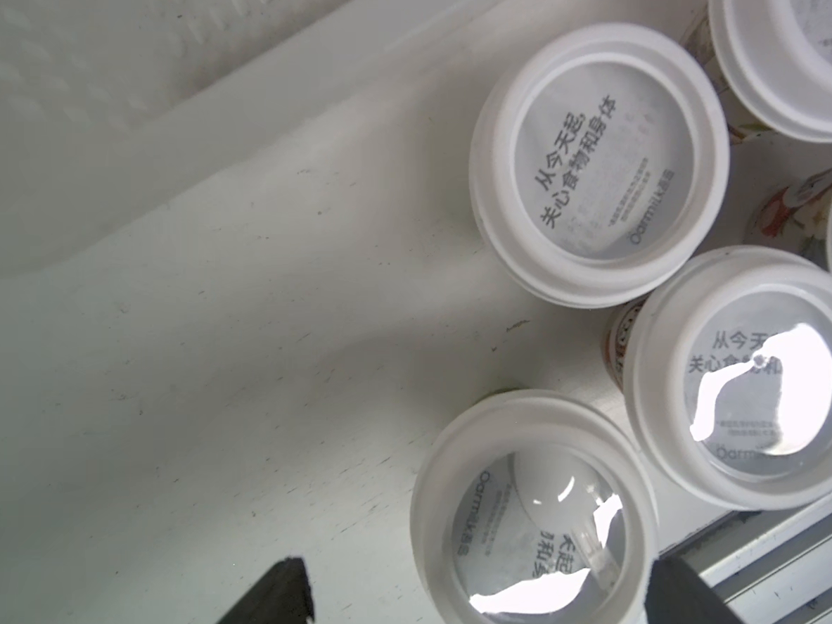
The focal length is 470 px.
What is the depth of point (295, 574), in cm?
8.9
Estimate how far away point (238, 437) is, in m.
0.199
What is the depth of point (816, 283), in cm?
12.7
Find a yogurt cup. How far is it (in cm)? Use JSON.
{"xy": [600, 147], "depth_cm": 13.5}
